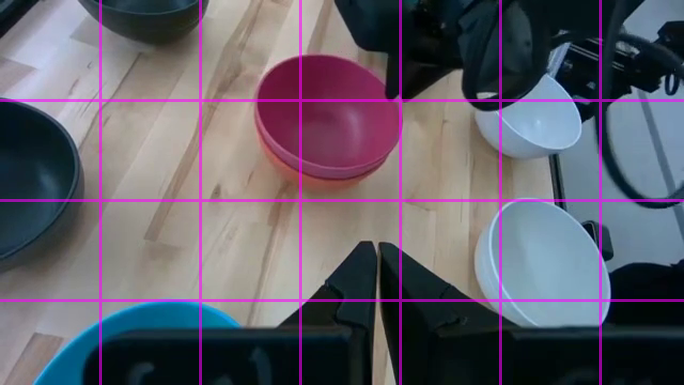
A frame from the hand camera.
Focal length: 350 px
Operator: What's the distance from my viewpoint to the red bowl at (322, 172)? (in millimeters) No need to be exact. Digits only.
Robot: 324
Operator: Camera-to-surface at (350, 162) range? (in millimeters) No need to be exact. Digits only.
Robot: 410
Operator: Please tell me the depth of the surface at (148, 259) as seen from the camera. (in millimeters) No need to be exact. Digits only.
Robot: 328
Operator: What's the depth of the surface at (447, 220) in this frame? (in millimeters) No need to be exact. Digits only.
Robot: 439
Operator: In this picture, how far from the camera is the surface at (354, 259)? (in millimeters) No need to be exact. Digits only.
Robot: 90
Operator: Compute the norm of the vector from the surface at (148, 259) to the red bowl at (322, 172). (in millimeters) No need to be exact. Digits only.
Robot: 186
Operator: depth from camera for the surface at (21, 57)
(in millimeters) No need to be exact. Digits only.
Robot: 376
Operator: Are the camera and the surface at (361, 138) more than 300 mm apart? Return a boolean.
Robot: True
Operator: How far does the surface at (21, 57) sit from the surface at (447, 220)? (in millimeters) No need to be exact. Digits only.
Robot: 521
